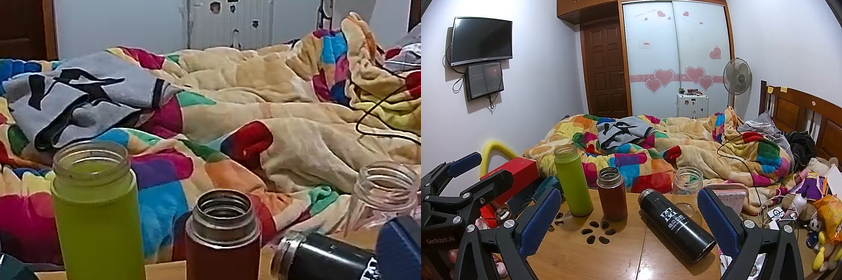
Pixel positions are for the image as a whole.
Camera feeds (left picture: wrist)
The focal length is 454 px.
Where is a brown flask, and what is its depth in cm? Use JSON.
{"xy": [222, 263], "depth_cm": 32.8}
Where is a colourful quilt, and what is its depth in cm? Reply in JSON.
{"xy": [188, 123], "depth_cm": 91.9}
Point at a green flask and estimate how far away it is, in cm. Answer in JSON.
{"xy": [102, 248], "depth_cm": 30.2}
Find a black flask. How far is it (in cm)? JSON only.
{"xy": [344, 274], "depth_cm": 35.9}
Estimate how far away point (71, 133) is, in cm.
83.8
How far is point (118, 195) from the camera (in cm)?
29.6
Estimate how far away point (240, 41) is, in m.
1.960
